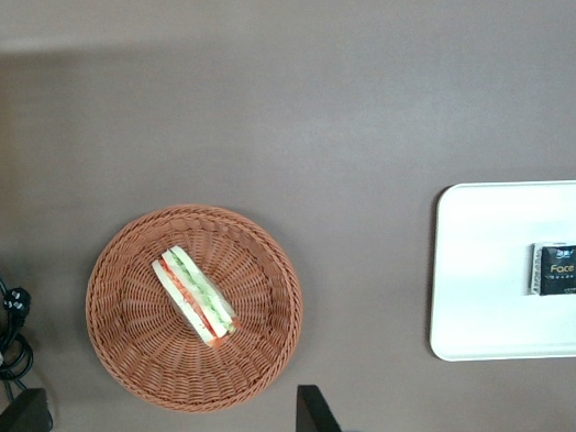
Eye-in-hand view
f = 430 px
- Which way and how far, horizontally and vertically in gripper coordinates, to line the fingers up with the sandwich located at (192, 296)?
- left 2.9 cm, down 6.8 cm
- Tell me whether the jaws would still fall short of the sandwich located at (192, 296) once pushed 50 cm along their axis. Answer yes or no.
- no
